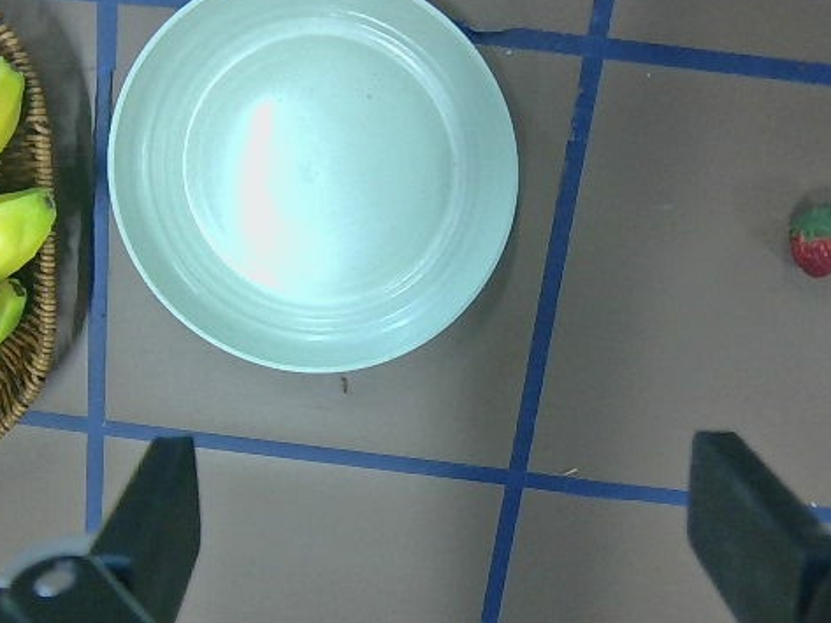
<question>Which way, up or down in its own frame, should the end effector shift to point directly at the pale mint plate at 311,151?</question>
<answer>up</answer>
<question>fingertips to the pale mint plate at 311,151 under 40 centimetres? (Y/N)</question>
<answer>Y</answer>
